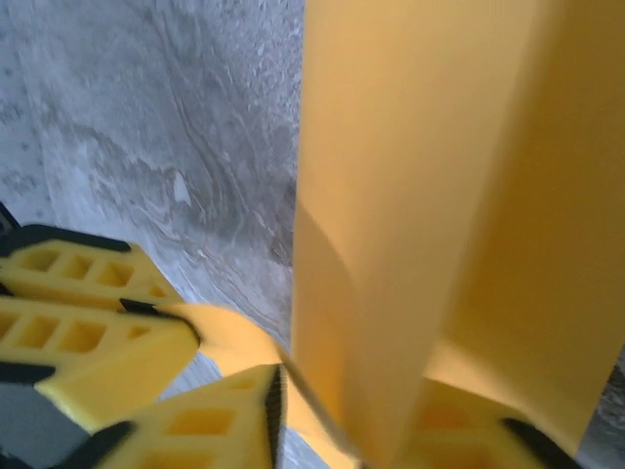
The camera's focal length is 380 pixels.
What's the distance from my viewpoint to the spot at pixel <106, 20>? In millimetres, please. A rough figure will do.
245

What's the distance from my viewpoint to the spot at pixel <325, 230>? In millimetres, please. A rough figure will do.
127

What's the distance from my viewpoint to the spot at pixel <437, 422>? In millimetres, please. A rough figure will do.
70

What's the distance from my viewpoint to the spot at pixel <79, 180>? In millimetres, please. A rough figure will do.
412

